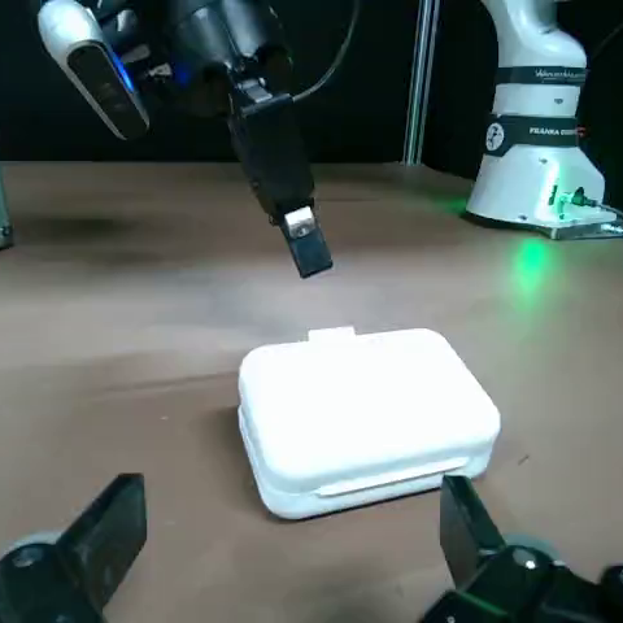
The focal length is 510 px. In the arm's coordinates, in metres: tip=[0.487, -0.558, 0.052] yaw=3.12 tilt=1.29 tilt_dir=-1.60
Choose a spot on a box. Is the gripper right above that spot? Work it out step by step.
Box: at (360, 417)
Where the gripper would land: (295, 594)
Error right in the picture ≈ 0.023 m
Error up in the picture ≈ 0.054 m
Picture right, in the arm's axes = (cos(yaw), sin(yaw)) = (cos(3.12), sin(3.12)) = (-1.000, 0.022)
Picture up, in the arm's axes = (-sin(yaw), cos(yaw)) = (-0.022, -1.000)
Move = error right × picture right + error up × picture up = 0.023 × (-1.000, 0.022) + 0.054 × (-0.022, -1.000) = (-0.024, -0.053) m
Goal = tip + move = (0.487, -0.558) + (-0.024, -0.053) = (0.463, -0.611) m
Length of the move = √((-0.024)² + (-0.053)²) = 0.058 m
Lined up (within 0.02 m)? 0.058 ≥ 0.02, so no
